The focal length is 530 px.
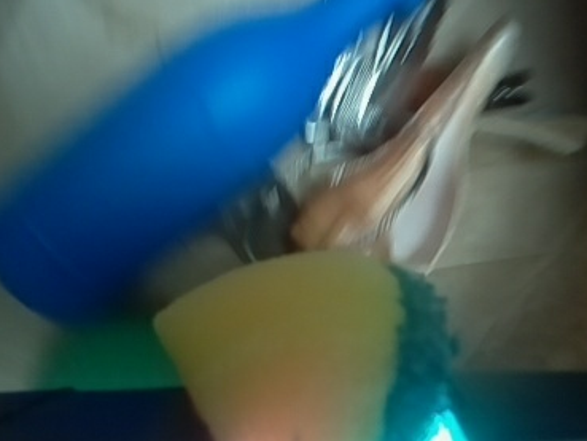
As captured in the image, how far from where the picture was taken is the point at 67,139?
11.9 centimetres

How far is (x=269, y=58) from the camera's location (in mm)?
112

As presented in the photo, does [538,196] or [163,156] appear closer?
[163,156]

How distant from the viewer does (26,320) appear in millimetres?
136

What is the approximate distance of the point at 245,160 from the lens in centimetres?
11.5

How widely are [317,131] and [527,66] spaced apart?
2.40 inches

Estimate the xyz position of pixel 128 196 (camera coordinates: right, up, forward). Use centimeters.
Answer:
(-3.4, 0.5, 11.1)

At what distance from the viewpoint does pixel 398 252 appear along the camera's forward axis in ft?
0.431

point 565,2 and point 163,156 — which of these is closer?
point 163,156

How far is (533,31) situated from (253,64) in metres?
0.081

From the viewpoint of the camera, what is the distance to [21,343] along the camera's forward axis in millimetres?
138

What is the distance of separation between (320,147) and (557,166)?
0.231ft

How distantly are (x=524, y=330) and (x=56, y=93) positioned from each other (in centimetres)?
14.4

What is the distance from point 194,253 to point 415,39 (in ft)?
0.263

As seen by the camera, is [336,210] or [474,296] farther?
[474,296]

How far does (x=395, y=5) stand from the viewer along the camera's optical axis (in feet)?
0.424

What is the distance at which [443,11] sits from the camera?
134mm

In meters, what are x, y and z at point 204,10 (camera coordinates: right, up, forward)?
(-0.021, 0.050, 0.126)

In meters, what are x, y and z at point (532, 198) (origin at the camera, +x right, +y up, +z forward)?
(0.070, 0.007, 0.151)

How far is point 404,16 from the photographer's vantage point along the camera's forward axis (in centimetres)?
13.2

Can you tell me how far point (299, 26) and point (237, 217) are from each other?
0.166 ft
